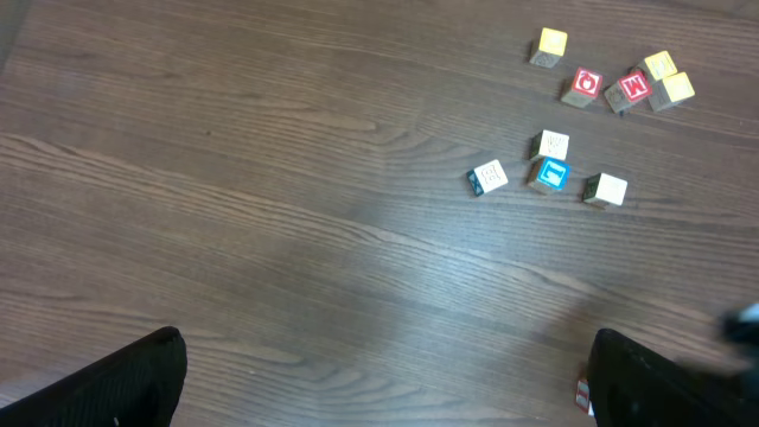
The separation between the fingertips and the whitish block @ x=552, y=141 measures 0.408 metres.
Along where the gripper points, the separation between its tips and the small pale block @ x=486, y=177 is 0.332 metres.
Seen from the wrist camera, the small pale block @ x=486, y=177 is offset from the fingertips by 0.117 metres right.
